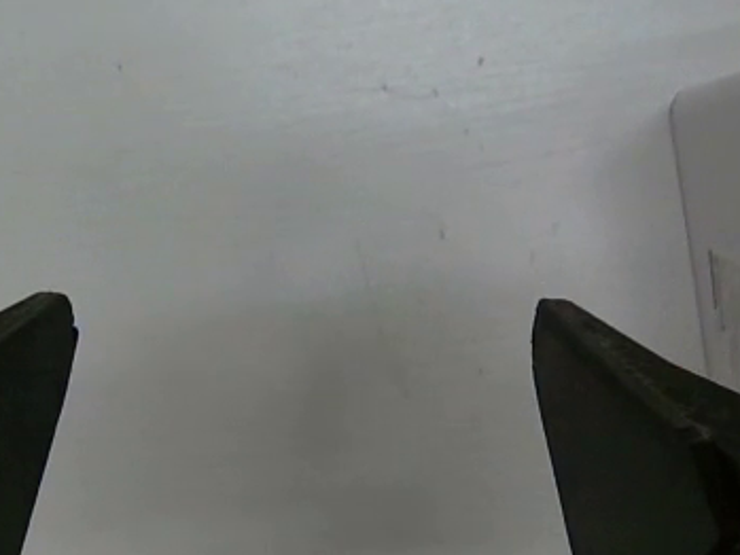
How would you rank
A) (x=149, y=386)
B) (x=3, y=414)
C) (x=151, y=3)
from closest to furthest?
(x=3, y=414)
(x=151, y=3)
(x=149, y=386)

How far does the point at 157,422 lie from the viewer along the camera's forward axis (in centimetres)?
33.4

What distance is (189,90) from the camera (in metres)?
0.316

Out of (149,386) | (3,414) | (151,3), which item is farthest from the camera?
(149,386)

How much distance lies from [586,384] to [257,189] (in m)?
0.220

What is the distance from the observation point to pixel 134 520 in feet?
1.115

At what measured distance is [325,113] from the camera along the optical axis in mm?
317

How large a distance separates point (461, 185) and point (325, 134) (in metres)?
0.056

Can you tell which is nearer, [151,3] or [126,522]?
[151,3]

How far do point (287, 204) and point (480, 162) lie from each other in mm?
76

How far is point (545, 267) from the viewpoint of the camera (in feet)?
1.061

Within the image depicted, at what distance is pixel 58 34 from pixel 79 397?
145mm

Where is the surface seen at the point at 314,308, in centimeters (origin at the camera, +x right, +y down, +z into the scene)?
(-2.2, 1.2, 32.7)

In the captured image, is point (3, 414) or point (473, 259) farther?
point (473, 259)

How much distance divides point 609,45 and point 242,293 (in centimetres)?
16.9

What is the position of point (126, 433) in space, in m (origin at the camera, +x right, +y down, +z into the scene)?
(-0.099, 0.063, 0.335)

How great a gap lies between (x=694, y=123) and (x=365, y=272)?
0.130m

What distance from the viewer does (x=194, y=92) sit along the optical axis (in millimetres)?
317

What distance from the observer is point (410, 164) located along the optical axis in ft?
1.047

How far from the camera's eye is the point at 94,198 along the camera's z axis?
323mm

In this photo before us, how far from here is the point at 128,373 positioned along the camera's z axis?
33.2cm

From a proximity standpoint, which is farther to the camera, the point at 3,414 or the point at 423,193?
the point at 423,193

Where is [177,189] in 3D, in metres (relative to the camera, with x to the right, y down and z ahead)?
(-0.076, -0.035, 0.322)
